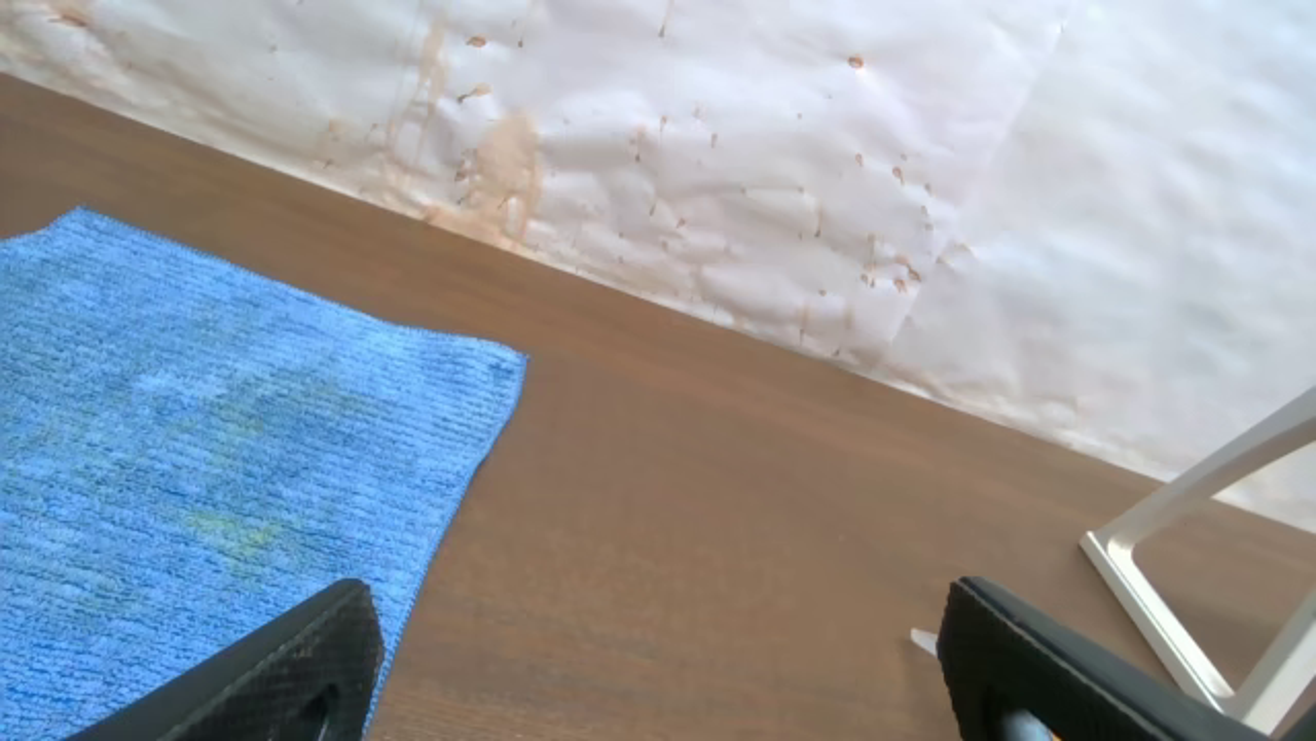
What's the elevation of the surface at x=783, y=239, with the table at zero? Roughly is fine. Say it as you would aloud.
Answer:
Four inches.
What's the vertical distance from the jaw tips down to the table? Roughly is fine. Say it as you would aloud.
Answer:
Seven inches.
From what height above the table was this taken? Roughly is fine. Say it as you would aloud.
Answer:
Ten inches.
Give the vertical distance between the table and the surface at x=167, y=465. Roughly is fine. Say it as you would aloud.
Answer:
Zero inches.
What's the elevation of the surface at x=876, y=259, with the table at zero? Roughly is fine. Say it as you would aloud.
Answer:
Four inches.
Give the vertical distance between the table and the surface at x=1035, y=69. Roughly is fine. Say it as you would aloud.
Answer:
Eleven inches.
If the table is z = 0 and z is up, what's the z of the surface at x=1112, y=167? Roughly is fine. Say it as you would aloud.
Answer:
Ten inches.
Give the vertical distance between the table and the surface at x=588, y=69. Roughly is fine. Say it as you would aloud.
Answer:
Seven inches.
